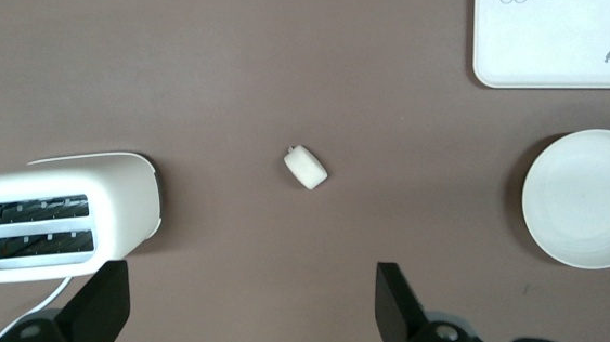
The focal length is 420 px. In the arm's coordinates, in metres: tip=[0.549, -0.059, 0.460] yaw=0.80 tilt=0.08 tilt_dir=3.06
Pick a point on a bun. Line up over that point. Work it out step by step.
Bun: at (305, 167)
Where the gripper would land: (288, 164)
Error right in the image ≈ 0.024 m
Error up in the image ≈ -0.003 m
Image right, in the arm's axes = (cos(yaw), sin(yaw)) = (cos(0.80), sin(0.80)) = (0.697, 0.717)
Image up, in the arm's axes = (-sin(yaw), cos(yaw)) = (-0.717, 0.697)
Move = error right × image right + error up × image up = 0.024 × (0.697, 0.717) + (-0.003) × (-0.717, 0.697) = (0.019, 0.015) m
Goal = tip + move = (0.549, -0.059) + (0.019, 0.015) = (0.568, -0.044) m
Length of the move = √(0.019² + 0.015²) = 0.024 m
Lined up before moving (within 0.02 m)? 0.024 ≥ 0.02, so no
